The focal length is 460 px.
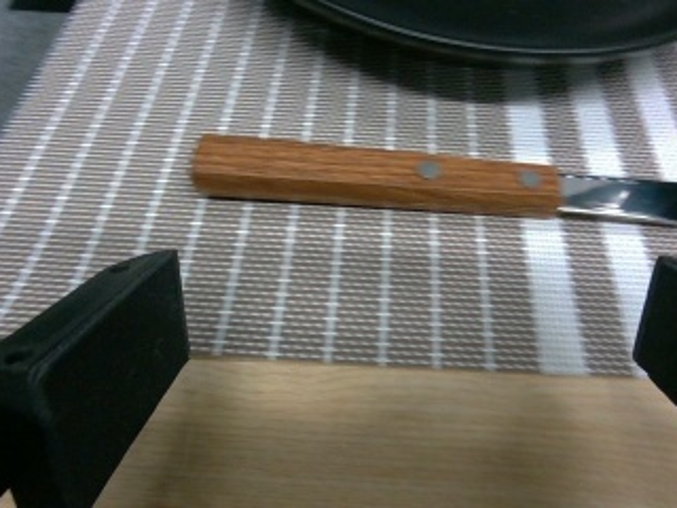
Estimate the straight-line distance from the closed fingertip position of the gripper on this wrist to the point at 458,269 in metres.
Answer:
0.015

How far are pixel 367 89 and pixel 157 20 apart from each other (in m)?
0.081

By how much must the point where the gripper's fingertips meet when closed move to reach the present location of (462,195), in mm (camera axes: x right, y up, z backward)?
(15, 23, -6)

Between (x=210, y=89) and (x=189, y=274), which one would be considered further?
(x=210, y=89)

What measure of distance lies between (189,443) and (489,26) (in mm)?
140

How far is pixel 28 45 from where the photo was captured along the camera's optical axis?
106.6 cm

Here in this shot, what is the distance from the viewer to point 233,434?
100 mm

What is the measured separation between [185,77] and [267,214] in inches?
2.44

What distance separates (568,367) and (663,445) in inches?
0.98

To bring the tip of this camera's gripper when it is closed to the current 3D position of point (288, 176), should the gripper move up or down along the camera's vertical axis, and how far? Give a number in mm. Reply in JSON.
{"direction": "up", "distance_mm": 27}

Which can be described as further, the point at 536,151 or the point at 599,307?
the point at 536,151

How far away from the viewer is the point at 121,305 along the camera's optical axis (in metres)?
0.068

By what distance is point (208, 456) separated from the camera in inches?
3.86

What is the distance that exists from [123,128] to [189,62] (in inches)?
1.30

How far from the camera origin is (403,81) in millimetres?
152

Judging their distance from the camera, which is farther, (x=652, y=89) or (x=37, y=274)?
(x=652, y=89)

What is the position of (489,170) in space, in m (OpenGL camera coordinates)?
(0.041, 0.022, -0.121)

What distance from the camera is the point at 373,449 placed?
0.321ft

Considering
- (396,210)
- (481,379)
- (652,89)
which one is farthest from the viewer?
(652,89)

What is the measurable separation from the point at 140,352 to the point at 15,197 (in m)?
0.087

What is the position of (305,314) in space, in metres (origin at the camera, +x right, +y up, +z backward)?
(-0.008, -0.015, -0.113)

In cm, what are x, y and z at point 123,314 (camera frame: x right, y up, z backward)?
(-3.1, -0.9, -6.9)

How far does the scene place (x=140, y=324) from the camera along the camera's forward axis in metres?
0.073

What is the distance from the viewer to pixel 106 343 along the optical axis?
0.214 feet

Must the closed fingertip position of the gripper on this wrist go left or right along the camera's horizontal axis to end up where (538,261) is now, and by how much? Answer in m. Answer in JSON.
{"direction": "right", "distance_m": 0.036}

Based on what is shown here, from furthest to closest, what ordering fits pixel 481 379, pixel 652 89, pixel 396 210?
pixel 652 89 > pixel 396 210 > pixel 481 379

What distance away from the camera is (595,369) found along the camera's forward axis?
0.105 m
